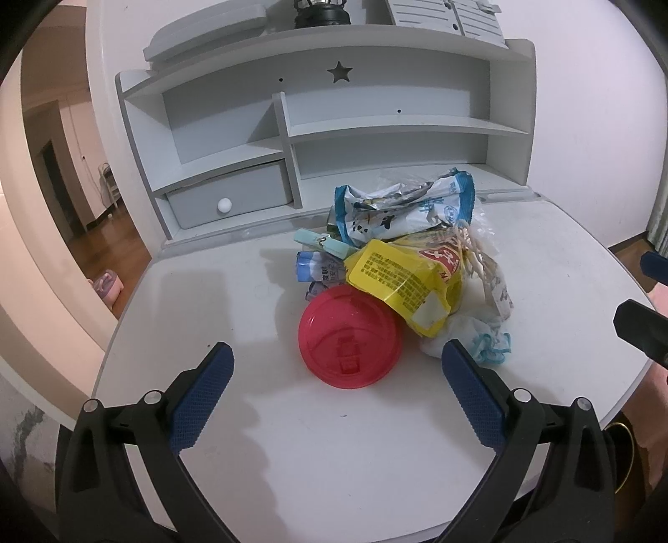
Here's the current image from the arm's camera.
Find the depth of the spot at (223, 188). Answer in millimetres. 389 millimetres
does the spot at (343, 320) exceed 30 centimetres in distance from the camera no
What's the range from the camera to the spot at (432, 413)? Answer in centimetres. 16.0 centimetres
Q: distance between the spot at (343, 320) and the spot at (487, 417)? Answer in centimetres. 13.3 centimetres
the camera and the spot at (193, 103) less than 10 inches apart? no
